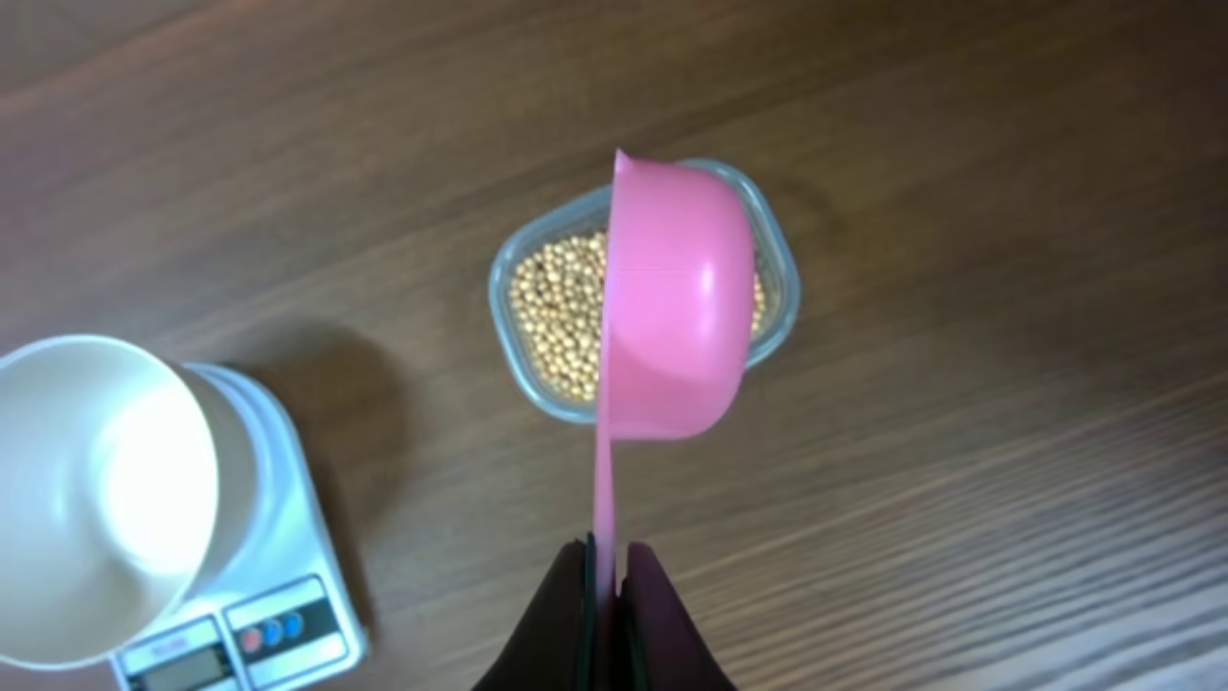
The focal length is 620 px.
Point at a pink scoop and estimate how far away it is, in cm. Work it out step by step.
Position in the image: (680, 262)
Edges: (600, 390), (732, 399)
Size in the image = √((732 − 600)² + (399 − 390)²) = 132 px
True size ≈ 3.0 cm
Depth = focal length × true size / size in the image = 620 × 3.0 / 132 = 14.1 cm
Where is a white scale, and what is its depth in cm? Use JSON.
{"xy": [265, 634], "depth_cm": 37.9}
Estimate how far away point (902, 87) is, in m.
0.408
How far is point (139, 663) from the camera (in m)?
0.382
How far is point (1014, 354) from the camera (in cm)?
37.8
